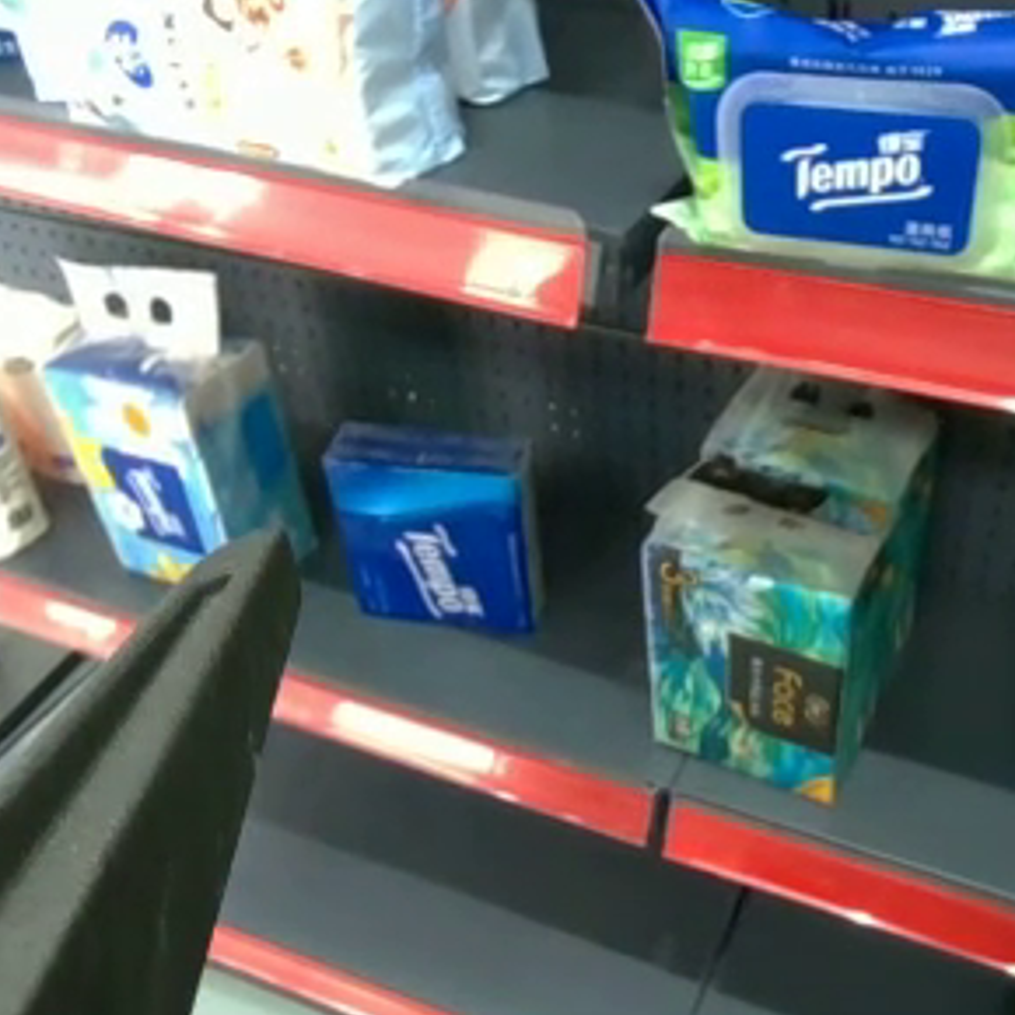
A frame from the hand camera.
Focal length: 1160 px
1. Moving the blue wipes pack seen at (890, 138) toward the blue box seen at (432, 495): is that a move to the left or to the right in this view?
left
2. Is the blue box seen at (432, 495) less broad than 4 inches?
no
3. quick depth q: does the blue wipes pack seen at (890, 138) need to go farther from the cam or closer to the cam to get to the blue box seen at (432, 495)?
farther
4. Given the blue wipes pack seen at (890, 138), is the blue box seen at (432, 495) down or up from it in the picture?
down
